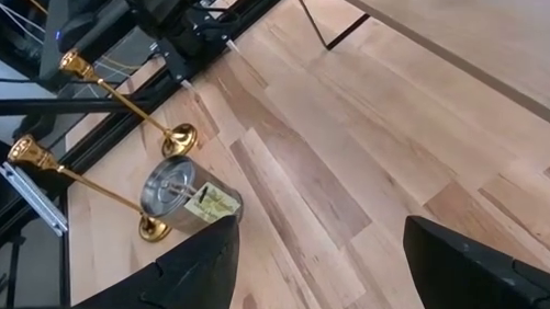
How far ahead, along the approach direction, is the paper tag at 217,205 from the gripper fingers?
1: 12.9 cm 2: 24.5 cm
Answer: 2: 24.5 cm
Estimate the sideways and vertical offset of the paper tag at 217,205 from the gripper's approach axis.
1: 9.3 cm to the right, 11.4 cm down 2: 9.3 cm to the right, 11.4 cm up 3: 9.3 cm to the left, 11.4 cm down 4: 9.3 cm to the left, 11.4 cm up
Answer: 3: 9.3 cm to the left, 11.4 cm down
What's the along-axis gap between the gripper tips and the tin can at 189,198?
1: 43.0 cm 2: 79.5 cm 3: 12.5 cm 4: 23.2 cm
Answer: 4: 23.2 cm
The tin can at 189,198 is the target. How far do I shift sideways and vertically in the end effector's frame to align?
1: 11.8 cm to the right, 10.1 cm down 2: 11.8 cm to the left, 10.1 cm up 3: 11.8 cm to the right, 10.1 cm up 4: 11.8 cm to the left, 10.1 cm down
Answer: 4: 11.8 cm to the left, 10.1 cm down
